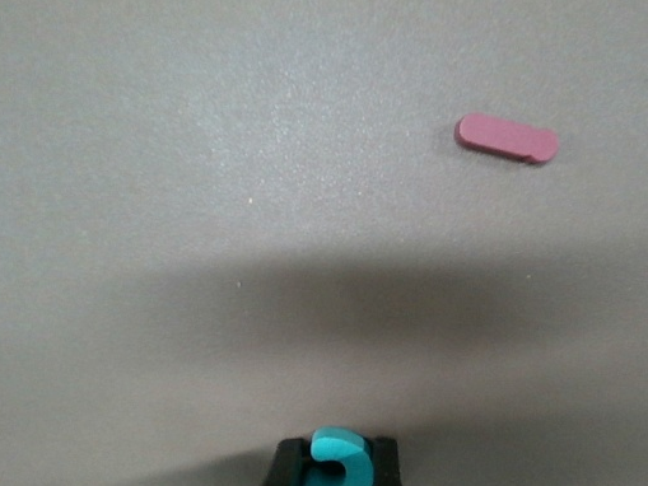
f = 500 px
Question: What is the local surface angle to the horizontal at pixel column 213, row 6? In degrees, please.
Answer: 0

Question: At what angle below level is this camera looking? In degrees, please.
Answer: 85

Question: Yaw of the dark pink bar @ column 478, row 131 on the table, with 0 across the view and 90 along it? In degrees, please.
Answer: 12

